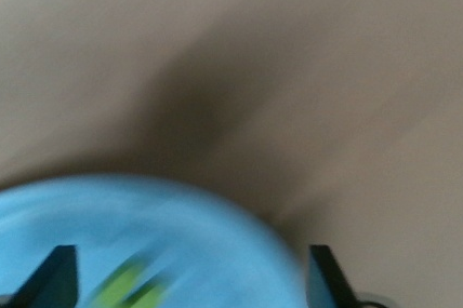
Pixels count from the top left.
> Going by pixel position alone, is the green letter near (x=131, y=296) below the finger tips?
yes
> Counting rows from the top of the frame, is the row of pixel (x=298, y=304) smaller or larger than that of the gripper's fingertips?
larger
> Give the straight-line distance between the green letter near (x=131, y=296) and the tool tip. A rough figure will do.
0.04 m
